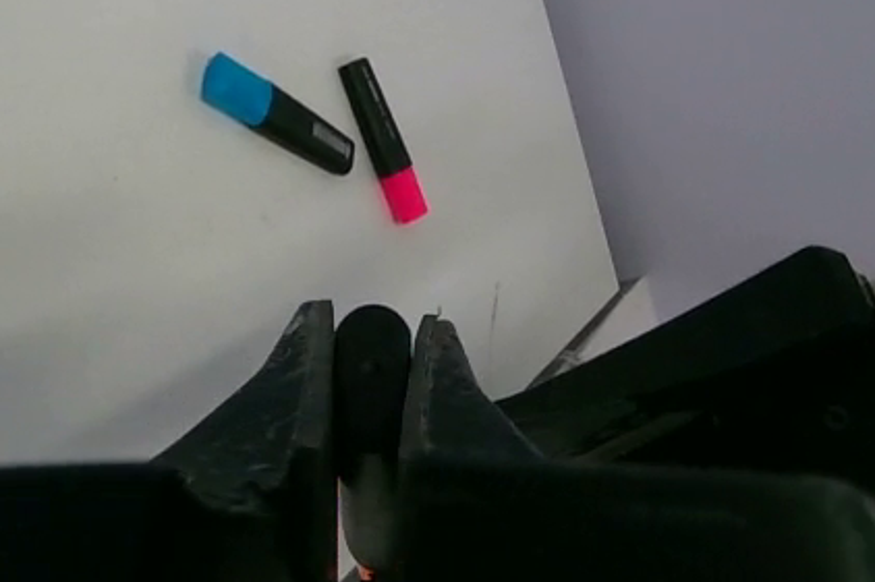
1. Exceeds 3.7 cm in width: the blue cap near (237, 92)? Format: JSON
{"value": false}
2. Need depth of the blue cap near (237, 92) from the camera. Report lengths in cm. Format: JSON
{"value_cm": 40.4}
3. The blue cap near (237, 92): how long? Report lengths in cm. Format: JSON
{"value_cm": 3.6}
